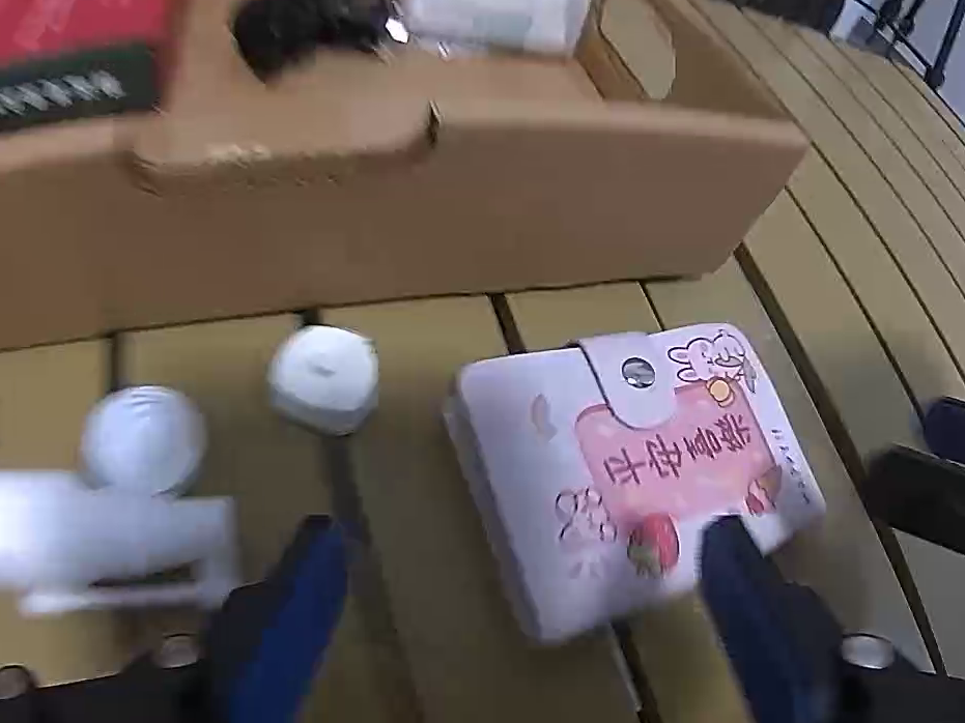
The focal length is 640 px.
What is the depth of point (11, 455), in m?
0.127
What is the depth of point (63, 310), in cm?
13.5
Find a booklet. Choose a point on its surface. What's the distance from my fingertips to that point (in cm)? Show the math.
Where the fingertips would meet: pixel (521, 526), depth ~ 13.1 cm
Booklet: pixel (632, 468), depth ~ 16.3 cm
Ahead = object depth - fingertip depth = 16.3 - 13.1 = 3.2 cm
Right of the fingertips ~ 2.9 cm
Down from the fingertips ~ -0.6 cm
Straight-line distance = sqrt(ahead**2 + right**2 + down**2) = sqrt(3.2**2 + 2.9**2 + (-0.6)**2) = 4.4 cm
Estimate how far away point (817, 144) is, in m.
0.343
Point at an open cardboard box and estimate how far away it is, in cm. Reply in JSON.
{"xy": [280, 240], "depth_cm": 14.7}
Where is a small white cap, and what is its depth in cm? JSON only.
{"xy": [323, 380], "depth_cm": 15.6}
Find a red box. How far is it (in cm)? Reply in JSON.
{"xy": [57, 23], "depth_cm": 16.1}
